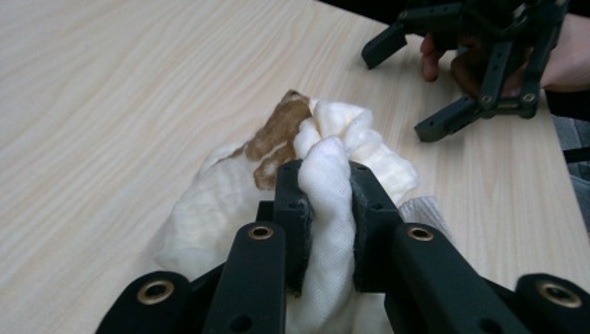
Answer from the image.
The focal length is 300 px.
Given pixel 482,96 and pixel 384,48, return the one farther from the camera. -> Pixel 384,48
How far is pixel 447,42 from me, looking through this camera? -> ~26 centimetres
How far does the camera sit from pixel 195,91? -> ~22 centimetres
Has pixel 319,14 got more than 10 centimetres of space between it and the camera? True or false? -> True
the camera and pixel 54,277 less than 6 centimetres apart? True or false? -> False
